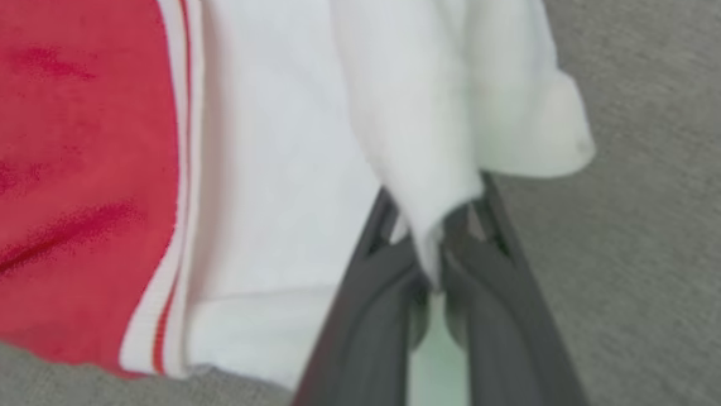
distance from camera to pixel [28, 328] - 0.170 m
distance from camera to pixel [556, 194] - 0.166 m
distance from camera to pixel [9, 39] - 0.184 m
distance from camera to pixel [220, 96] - 0.150 m
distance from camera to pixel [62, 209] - 0.168 m
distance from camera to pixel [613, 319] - 0.160 m
